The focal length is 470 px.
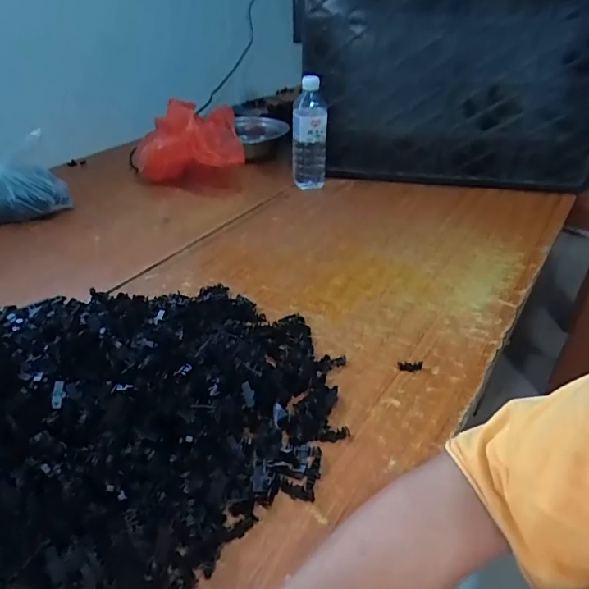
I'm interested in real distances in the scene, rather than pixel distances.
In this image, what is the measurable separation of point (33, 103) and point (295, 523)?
152.2 cm

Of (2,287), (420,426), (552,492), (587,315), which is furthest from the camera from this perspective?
(587,315)

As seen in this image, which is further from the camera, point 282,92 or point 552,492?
point 282,92

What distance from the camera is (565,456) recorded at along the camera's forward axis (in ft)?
0.854

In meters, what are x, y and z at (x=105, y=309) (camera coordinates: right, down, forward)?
(-0.219, 0.018, 0.548)

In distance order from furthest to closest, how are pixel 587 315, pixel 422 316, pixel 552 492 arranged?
pixel 587 315, pixel 422 316, pixel 552 492

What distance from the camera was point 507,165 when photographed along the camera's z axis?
1.005 metres

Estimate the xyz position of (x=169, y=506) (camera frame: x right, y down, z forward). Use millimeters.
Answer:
(-107, 181, 403)

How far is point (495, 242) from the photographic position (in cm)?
82.9

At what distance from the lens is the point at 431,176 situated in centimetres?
103.3

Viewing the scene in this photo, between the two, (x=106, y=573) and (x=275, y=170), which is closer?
(x=106, y=573)

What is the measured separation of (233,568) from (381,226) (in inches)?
24.18

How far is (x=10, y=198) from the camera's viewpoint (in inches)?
33.42

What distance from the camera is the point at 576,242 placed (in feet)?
6.320

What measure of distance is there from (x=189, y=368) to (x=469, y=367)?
32.6 centimetres

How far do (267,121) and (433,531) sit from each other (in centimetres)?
113.2

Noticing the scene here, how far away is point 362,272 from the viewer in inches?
28.77

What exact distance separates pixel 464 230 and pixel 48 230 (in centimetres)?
76.0

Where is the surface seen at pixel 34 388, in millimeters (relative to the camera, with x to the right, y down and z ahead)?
(-236, 85, 431)

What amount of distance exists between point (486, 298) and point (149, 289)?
1.620ft

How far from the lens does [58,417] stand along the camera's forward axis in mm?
424

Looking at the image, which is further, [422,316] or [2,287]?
[2,287]

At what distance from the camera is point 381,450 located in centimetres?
47.2
